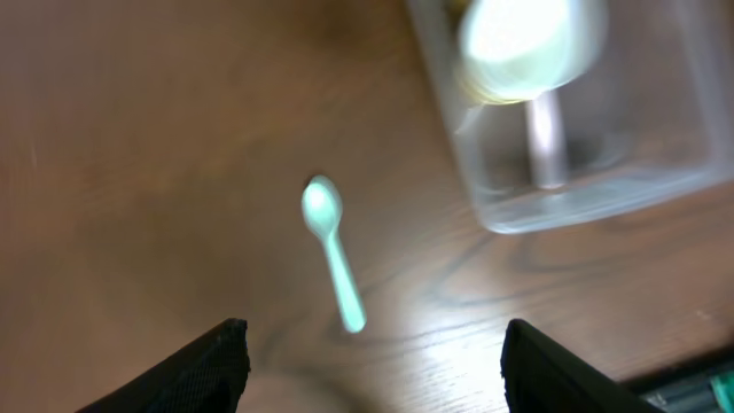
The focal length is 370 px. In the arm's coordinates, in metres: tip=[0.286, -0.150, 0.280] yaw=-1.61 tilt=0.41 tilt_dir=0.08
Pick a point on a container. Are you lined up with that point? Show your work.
Container: at (648, 104)
Spot straight below the gripper: (382, 227)
Gap right in the picture ≈ 0.260 m
Gap up in the picture ≈ 0.126 m
Picture right, in the arm's axes = (cos(yaw), sin(yaw)) = (cos(-1.61), sin(-1.61)) = (-0.039, -0.999)
Picture up, in the arm's axes = (-sin(yaw), cos(yaw)) = (0.999, -0.039)
Move = gap right · picture right + gap up · picture up = 0.260 · (-0.039, -0.999) + 0.126 · (0.999, -0.039) = (0.116, -0.265) m
Target = tip + move = (0.286, -0.150) + (0.116, -0.265) = (0.402, -0.415) m
Length of the move = √(0.116² + (-0.265)²) = 0.289 m
Lined up (within 0.02 m)? 0.289 ≥ 0.02, so no
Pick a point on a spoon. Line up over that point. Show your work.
Spoon: at (319, 201)
Spot straight below the gripper: (382, 227)
Gap right in the picture ≈ -0.065 m
Gap up in the picture ≈ 0.026 m
Picture right, in the arm's axes = (cos(yaw), sin(yaw)) = (cos(-1.61), sin(-1.61)) = (-0.039, -0.999)
Picture up, in the arm's axes = (-sin(yaw), cos(yaw)) = (0.999, -0.039)
Move = gap right · picture right + gap up · picture up = -0.065 · (-0.039, -0.999) + 0.026 · (0.999, -0.039) = (0.029, 0.064) m
Target = tip + move = (0.286, -0.150) + (0.029, 0.064) = (0.315, -0.086) m
Length of the move = √(0.029² + 0.064²) = 0.070 m
Lined up before the move (within 0.02 m)? 0.070 ≥ 0.02, so no
